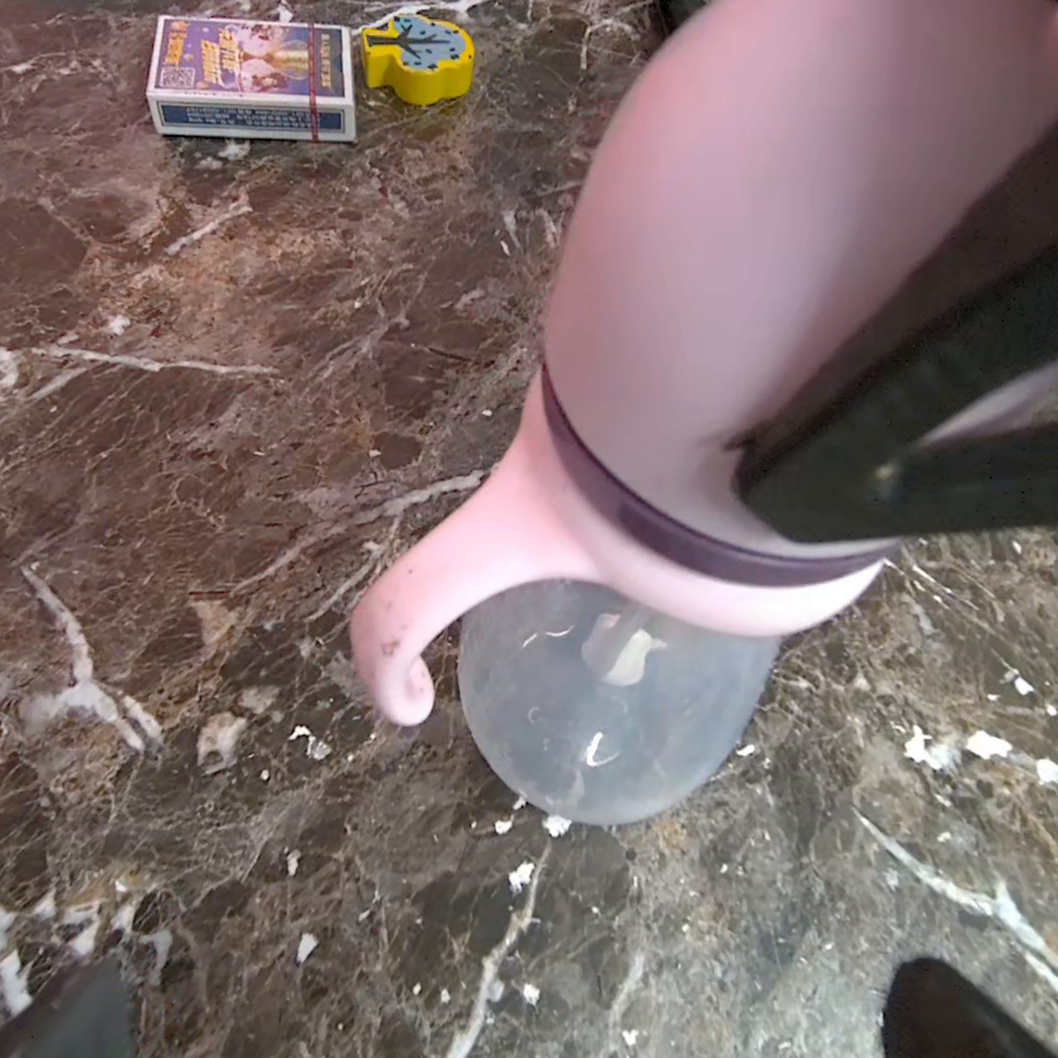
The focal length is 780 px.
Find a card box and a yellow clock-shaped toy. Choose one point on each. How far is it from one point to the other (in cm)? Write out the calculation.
Card box: pixel (250, 77), depth ≈ 34.7 cm
Yellow clock-shaped toy: pixel (419, 61), depth ≈ 37.7 cm
Gap across the image ≈ 7.6 cm
Depth gap = 37.7 − 34.7 = 3.0 cm
Straight-line distance = √(gap across the image² + depth gap²) = √(7.6² + 3.0²) = 8.2 cm
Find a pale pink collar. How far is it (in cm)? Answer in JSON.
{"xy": [725, 591], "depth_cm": 11.0}
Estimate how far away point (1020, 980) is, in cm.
21.9
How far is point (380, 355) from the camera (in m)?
0.303
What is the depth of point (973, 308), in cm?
6.0
